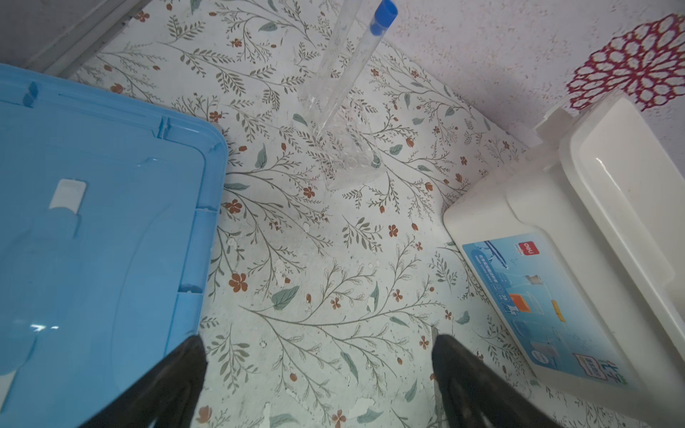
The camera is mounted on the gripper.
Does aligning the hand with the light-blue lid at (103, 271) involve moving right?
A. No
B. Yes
A
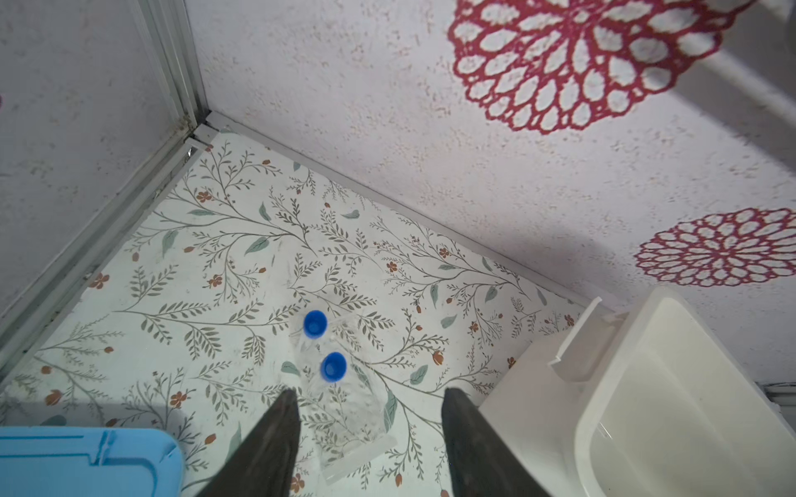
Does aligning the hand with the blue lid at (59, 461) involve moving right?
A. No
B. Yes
A
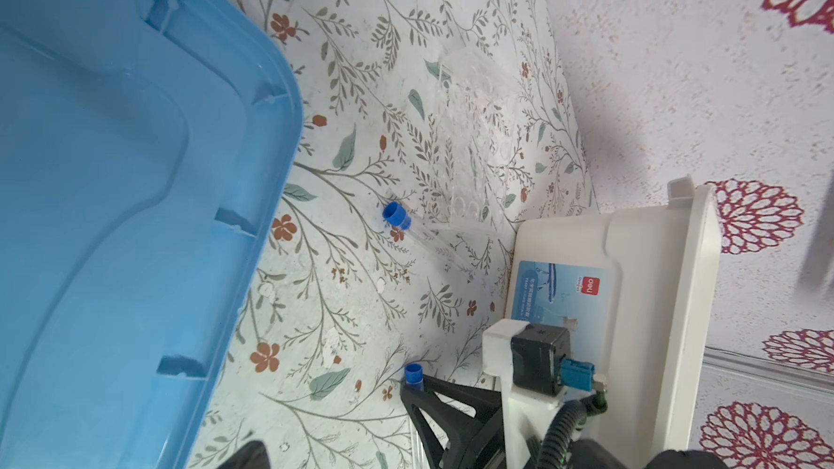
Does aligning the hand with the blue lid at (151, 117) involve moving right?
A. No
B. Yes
A
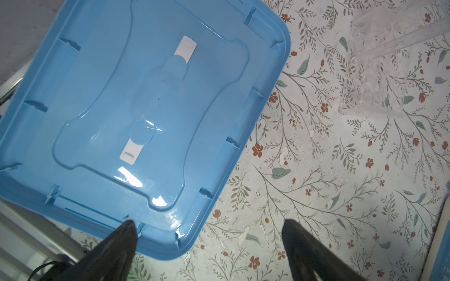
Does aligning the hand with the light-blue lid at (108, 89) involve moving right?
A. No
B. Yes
A
